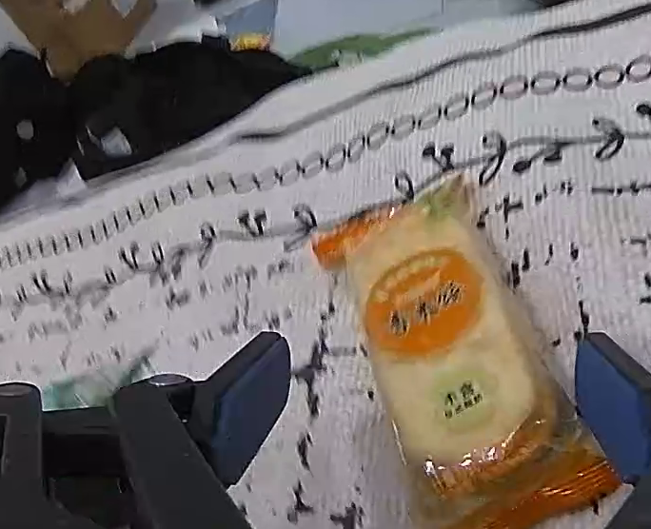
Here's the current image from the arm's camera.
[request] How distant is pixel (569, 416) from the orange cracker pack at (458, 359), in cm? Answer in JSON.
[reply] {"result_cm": 3.0}
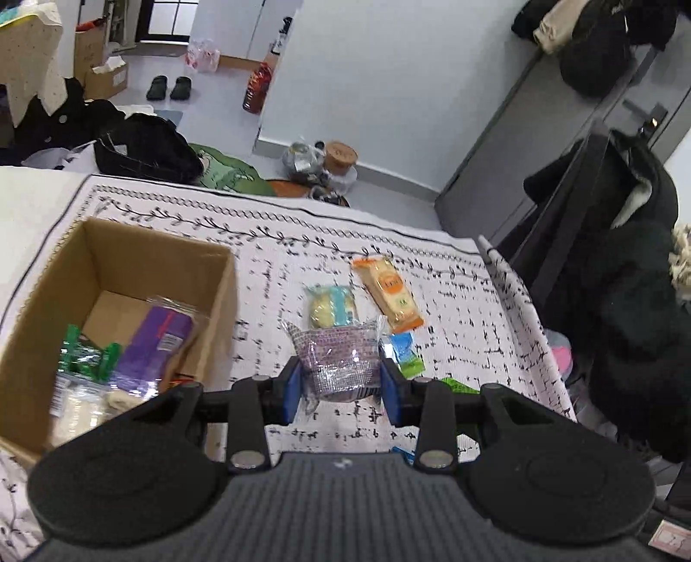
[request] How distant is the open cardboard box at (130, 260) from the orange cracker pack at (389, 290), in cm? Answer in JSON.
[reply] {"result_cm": 27.0}
